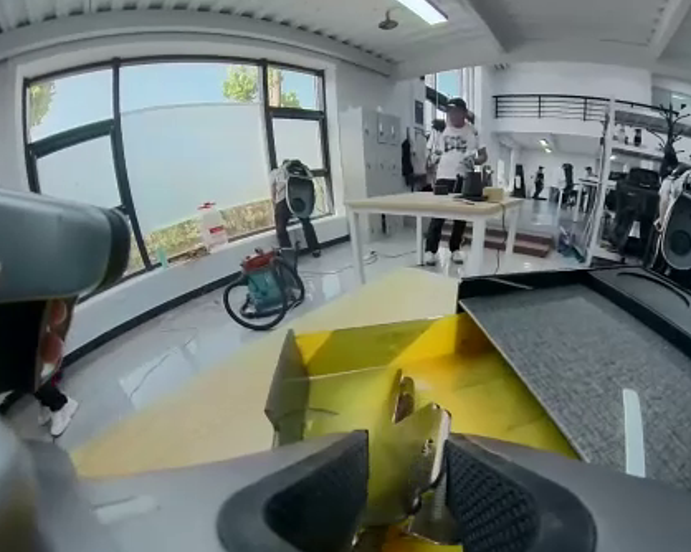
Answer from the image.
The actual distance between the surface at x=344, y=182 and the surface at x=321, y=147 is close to 2.09 metres.
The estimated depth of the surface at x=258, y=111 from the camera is 9.65 metres.
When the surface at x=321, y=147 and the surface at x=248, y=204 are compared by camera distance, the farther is the surface at x=321, y=147.
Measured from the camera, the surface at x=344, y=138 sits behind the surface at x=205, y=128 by 2.26 metres.
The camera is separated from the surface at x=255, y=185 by 10.29 metres.
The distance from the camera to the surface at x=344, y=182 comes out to 11.68 metres.
